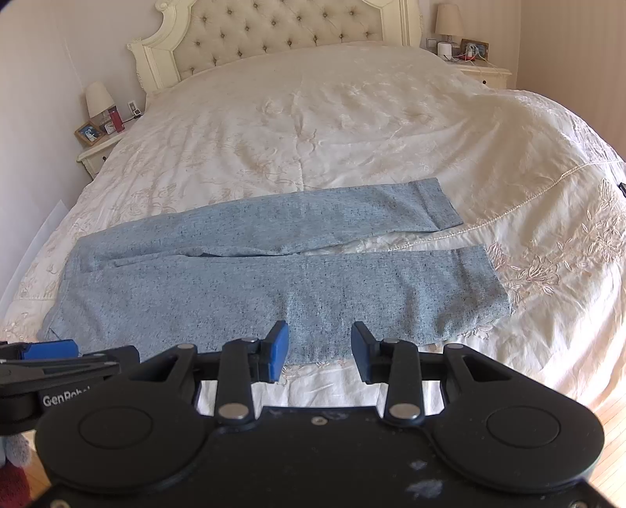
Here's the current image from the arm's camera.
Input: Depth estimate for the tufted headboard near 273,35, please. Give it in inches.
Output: roughly 55.7 in
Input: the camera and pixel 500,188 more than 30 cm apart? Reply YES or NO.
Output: YES
